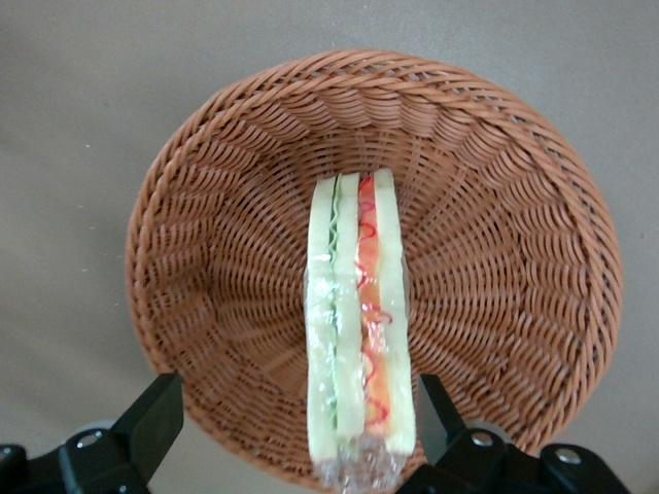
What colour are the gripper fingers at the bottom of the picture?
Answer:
The gripper fingers are black.
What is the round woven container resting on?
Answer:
A grey surface
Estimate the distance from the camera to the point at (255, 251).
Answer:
28.0 centimeters
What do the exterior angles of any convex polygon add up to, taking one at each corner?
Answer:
They add up to 360 degrees.
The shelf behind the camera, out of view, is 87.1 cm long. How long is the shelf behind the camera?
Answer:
87.1 cm
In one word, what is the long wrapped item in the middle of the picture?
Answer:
Sandwich
